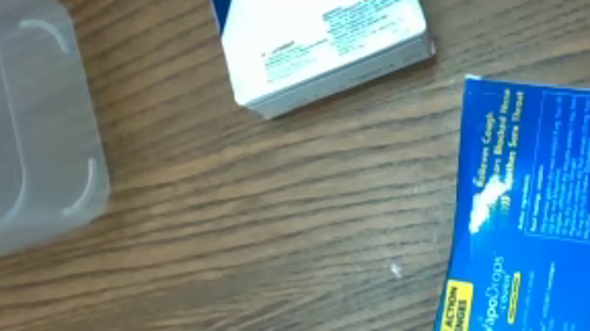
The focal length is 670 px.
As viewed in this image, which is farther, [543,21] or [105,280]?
[105,280]

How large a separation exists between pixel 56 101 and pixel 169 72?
5.3cm

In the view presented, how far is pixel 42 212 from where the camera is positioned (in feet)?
0.870

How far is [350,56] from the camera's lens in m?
0.255

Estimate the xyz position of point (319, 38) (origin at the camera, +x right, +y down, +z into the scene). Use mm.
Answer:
(10, -48, 260)

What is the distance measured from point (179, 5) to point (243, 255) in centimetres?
12.1

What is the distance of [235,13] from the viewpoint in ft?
0.894

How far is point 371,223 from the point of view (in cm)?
28.4

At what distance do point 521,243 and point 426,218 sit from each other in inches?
2.01

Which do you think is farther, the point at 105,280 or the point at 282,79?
the point at 105,280

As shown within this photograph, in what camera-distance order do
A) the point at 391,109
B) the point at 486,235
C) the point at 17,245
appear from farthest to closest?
the point at 17,245 > the point at 391,109 > the point at 486,235

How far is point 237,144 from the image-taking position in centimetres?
30.6

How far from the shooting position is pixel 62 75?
309 mm

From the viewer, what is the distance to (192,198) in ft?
1.018

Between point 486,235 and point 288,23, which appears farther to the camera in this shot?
point 288,23

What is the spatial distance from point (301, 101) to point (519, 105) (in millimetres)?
89

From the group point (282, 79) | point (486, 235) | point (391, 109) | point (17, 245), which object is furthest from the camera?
point (17, 245)

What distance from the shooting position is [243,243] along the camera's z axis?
0.985 feet

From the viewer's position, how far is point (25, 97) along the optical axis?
0.877 ft

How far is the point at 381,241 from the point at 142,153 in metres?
0.120

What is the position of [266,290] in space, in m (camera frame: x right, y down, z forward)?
(-0.012, 0.056, 0.295)

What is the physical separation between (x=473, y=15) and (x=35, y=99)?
18.1 cm

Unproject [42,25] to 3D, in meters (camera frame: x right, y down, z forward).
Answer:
(-0.109, -0.060, 0.302)
